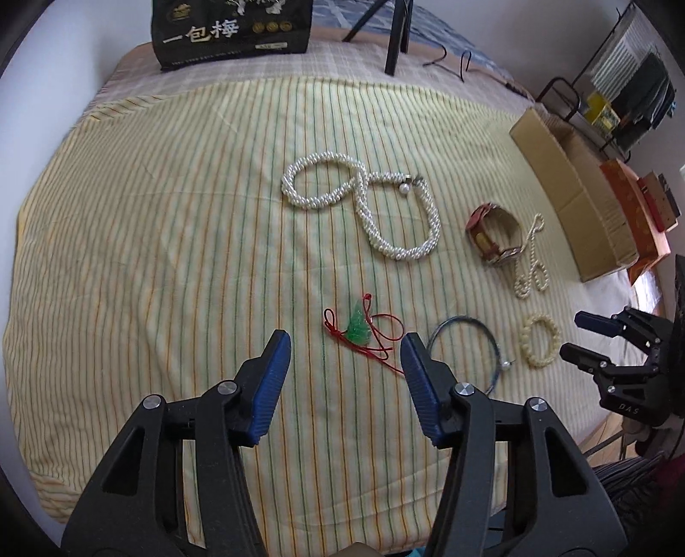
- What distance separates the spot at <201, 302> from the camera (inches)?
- Around 5.9 inches.
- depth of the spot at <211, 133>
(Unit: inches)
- About 7.8 inches.
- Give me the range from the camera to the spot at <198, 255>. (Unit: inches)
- Somewhere near 6.3 inches.
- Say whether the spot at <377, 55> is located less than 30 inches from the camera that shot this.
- yep
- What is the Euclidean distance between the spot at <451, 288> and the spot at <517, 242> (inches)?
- It comes to 3.7 inches.
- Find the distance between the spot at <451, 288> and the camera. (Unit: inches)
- 7.4 inches or so.
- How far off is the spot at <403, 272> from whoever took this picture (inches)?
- The depth is 7.3 inches.
